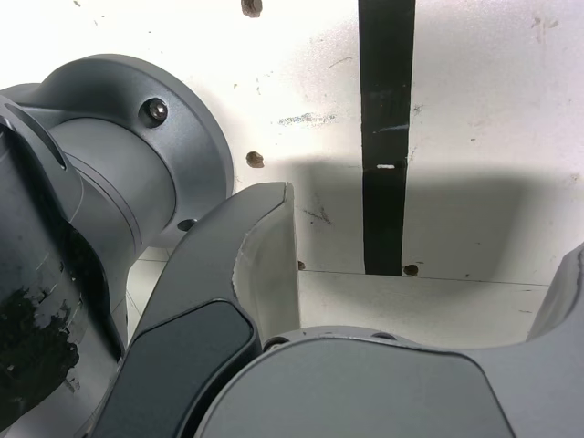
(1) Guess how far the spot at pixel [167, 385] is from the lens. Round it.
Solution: 6 cm
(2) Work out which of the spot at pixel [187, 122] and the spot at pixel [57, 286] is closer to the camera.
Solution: the spot at pixel [57, 286]
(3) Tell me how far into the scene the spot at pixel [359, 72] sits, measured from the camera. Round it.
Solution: 14 cm
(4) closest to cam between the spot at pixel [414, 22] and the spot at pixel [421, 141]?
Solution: the spot at pixel [414, 22]
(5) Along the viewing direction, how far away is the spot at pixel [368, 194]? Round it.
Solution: 17 cm
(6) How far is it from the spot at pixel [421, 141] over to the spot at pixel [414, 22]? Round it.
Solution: 5 cm
